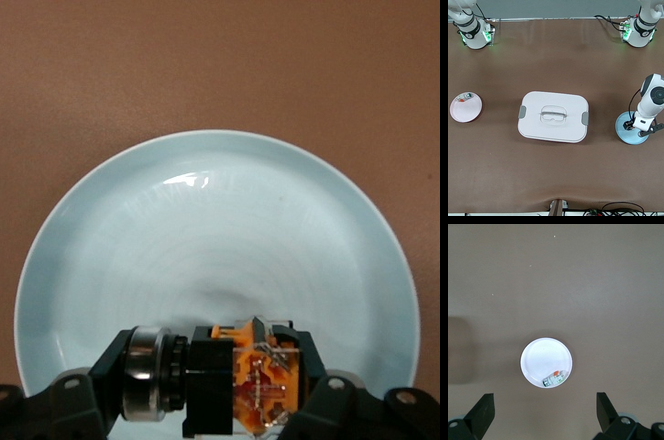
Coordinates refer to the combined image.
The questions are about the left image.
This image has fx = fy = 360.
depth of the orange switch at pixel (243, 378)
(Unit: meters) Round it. 0.12
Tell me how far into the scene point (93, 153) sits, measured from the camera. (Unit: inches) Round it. 7
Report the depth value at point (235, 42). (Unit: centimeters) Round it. 18
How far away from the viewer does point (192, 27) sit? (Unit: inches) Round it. 7
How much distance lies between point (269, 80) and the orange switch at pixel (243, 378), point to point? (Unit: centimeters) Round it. 14
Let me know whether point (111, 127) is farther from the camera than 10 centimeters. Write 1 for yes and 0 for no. 1
